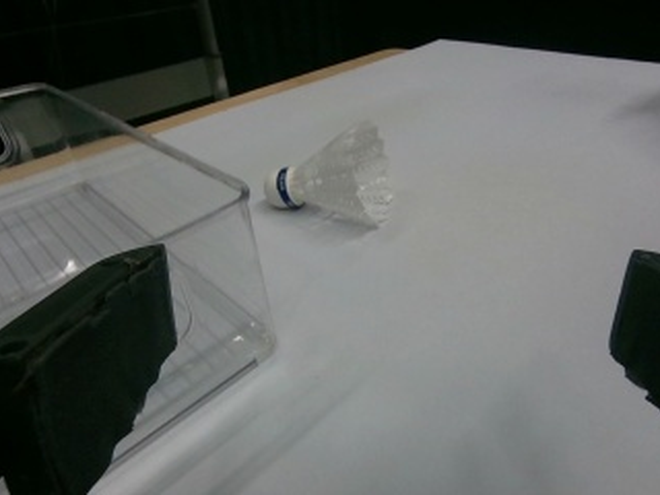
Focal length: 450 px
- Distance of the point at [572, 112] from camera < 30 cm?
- no
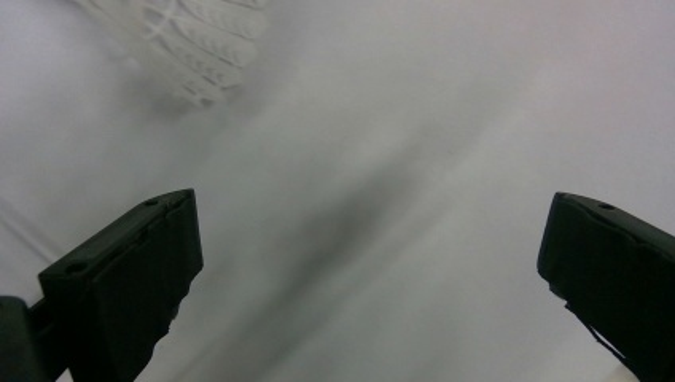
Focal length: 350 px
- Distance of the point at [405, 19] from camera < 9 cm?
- no
